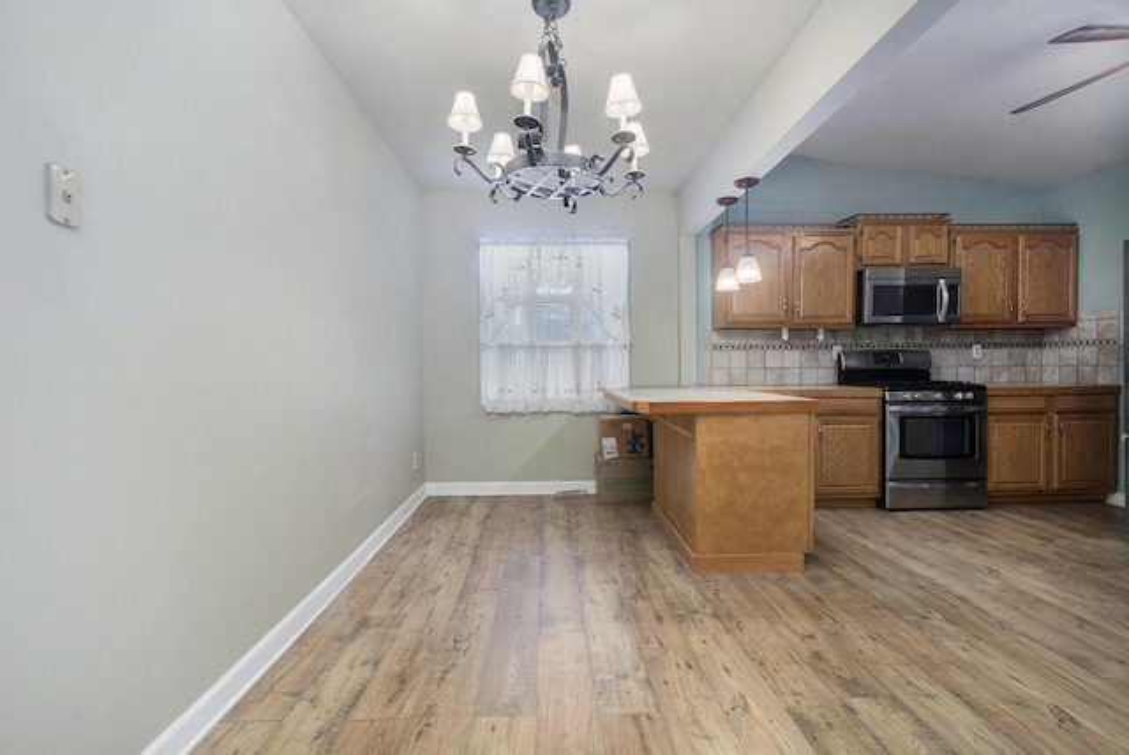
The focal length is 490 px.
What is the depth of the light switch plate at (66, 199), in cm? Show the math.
Opposite edges: (63, 165), (64, 227)
True size ≈ 13.4 cm
Size in pixels = √((64 - 63)² + (227 - 165)²) = 62 px
Depth = focal length · true size / size in pixels = 490 · 13.4 / 62 = 105.9 cm
